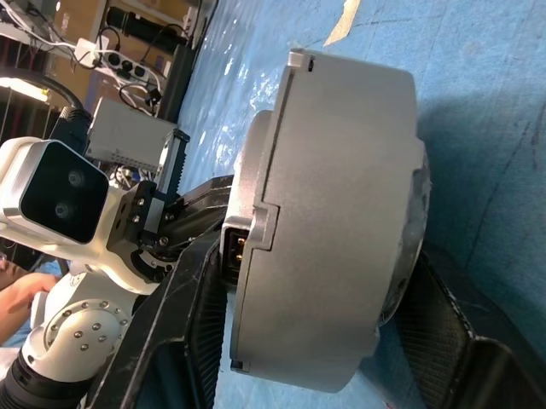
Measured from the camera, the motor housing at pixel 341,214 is 6.6 cm away.
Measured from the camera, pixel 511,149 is 8.4 cm away.
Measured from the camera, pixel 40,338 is 23.9 cm away.
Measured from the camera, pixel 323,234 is 6.7 cm away.
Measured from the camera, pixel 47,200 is 14.8 cm away.
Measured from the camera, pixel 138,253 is 18.0 cm away.
